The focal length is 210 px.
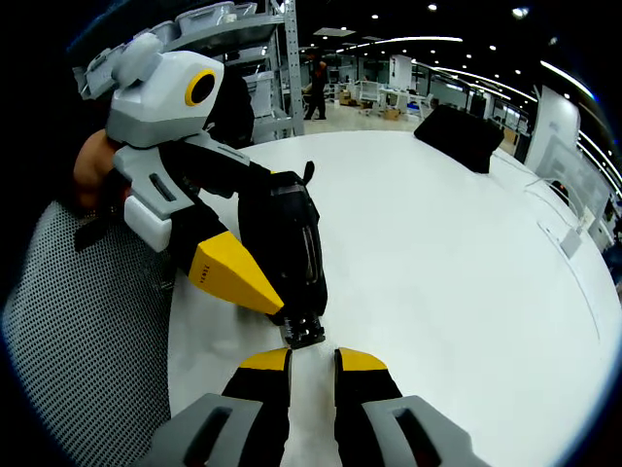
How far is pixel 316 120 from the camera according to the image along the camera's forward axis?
3.18 meters

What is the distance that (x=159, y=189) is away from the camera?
0.09 metres

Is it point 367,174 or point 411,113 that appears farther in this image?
point 411,113

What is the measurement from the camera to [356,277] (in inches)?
6.32

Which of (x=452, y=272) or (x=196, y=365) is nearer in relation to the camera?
(x=196, y=365)

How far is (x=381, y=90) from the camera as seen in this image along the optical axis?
325.0 cm

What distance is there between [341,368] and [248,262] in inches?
2.64

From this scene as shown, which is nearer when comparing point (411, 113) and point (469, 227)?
point (469, 227)

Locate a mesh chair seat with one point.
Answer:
(88, 340)

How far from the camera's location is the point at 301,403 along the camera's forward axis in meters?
0.10

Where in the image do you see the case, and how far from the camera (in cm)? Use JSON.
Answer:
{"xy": [292, 228], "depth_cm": 10.8}

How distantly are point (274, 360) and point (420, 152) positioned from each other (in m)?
0.40

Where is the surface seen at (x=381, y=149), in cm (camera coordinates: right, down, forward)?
(13.5, -18.9, 35.6)

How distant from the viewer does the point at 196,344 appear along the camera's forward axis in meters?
0.13

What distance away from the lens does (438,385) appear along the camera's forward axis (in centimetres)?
9.6

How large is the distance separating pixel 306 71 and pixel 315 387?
555.7cm

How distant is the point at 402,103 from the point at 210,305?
15.204 feet

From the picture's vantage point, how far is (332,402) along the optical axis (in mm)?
102

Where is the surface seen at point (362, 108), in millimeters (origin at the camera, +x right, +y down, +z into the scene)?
(1097, -2994, 3673)
